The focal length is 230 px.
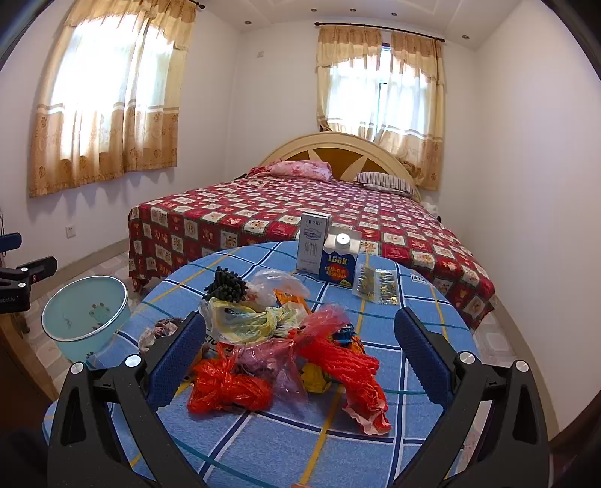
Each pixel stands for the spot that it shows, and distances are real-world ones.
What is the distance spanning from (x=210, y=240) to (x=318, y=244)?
55.4cm

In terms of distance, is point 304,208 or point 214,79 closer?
point 304,208

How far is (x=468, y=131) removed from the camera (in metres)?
1.885

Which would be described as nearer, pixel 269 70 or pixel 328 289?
pixel 328 289

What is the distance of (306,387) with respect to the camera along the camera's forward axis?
0.750ft

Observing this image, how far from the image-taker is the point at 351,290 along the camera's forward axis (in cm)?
45.3

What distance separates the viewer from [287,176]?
2.235 metres

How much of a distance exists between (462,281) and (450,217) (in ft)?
7.064

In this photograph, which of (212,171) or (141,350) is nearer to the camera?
(141,350)

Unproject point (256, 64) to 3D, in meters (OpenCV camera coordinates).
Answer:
(-0.552, -2.457, 2.395)

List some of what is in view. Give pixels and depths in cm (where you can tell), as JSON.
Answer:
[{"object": "white box", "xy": [314, 240], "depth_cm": 49.2}, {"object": "clear packet", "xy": [378, 287]}, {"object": "yellowish bag", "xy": [240, 319], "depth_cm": 26.9}, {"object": "red checked cover", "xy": [301, 210]}, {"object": "pink bag", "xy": [323, 319], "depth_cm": 22.4}]

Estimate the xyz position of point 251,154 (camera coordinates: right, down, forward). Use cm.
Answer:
(-59.1, -119.3, 282.7)

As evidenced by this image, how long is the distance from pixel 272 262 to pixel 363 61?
278.2 centimetres

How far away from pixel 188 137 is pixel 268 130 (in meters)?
1.008

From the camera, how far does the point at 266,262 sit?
0.532 meters

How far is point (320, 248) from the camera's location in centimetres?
49.2

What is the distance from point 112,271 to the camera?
4.563ft

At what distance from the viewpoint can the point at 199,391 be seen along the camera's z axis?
18.3 cm
